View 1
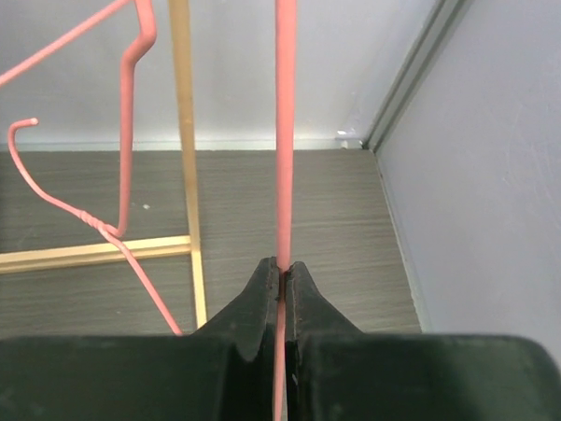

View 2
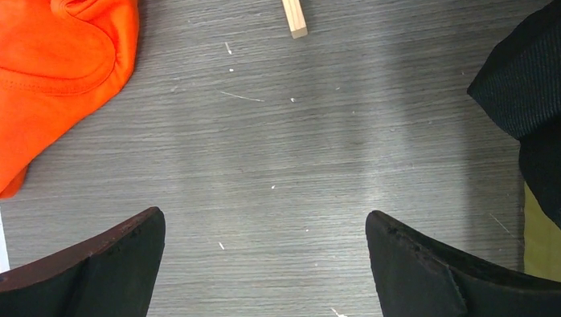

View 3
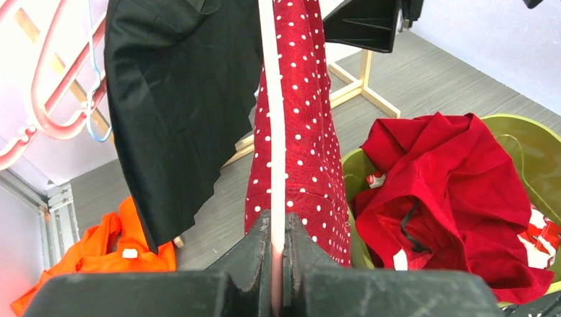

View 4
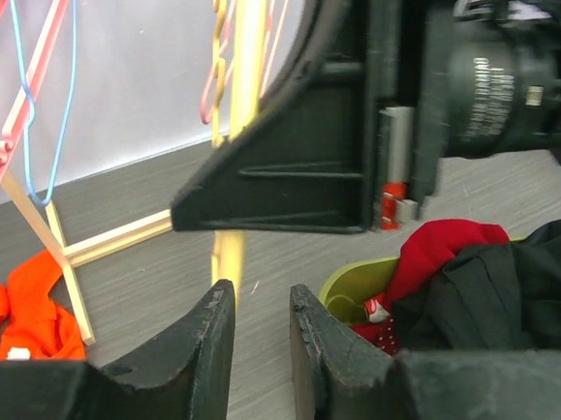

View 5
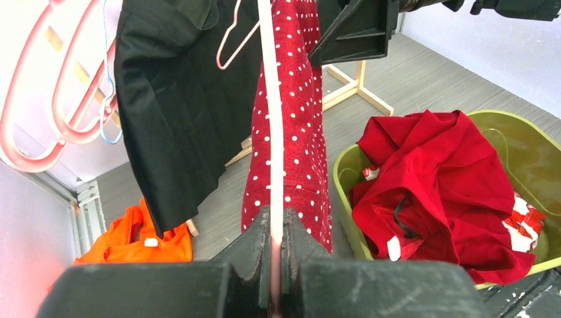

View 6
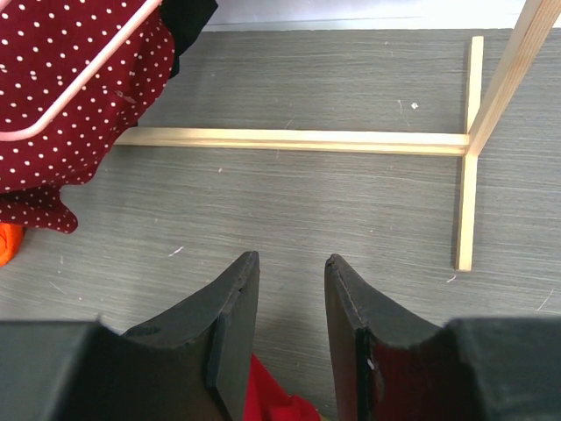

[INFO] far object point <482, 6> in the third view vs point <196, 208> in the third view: Point <482, 6> in the third view.
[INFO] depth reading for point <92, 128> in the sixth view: 33.2cm.
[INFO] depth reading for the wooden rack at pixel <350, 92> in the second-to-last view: 84.5cm.
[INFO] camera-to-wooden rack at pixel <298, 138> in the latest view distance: 45.1cm.
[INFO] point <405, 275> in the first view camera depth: 62.9cm.
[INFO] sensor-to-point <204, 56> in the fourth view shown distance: 71.4cm.
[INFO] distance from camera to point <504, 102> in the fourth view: 16.1cm.
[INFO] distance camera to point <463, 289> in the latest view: 40.3cm.
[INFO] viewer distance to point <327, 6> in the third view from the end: 14.8cm.
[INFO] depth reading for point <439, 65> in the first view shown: 57.1cm.
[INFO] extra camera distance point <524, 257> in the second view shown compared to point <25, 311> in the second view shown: 18.5cm.
